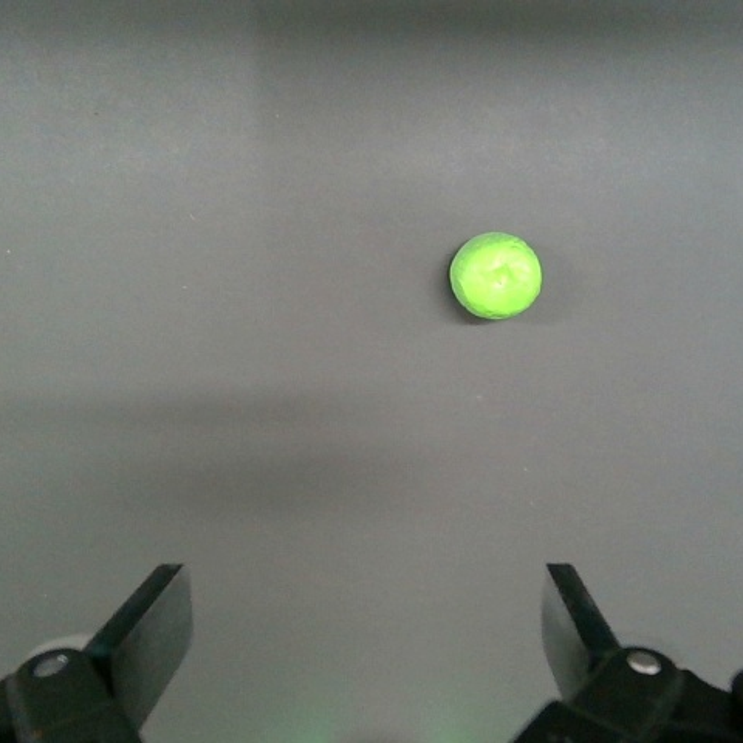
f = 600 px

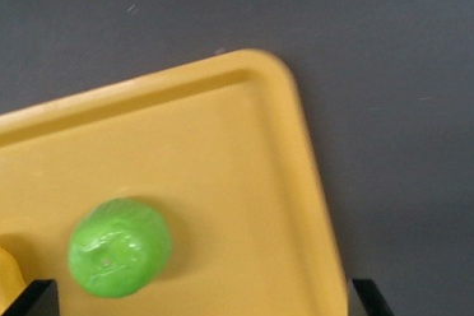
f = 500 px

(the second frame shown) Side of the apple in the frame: left.
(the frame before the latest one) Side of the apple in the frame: right.
